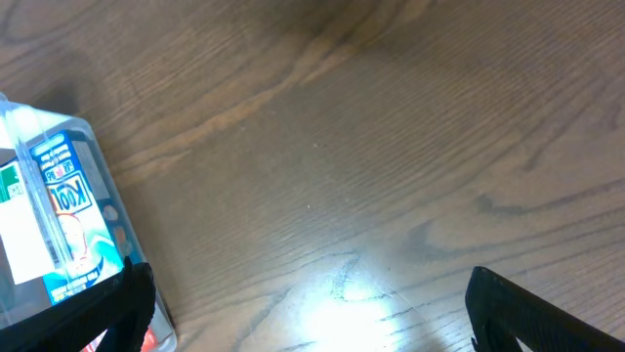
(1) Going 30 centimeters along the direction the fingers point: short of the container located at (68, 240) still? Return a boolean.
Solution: false
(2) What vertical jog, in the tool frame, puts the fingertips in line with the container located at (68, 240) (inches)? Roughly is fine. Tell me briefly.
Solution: Shift 5 inches down.
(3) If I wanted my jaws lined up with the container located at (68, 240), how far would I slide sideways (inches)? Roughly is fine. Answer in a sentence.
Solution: To be in line with the container located at (68, 240), the fingertips should slide 10 inches to the left.
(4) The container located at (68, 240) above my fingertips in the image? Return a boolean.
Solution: True.
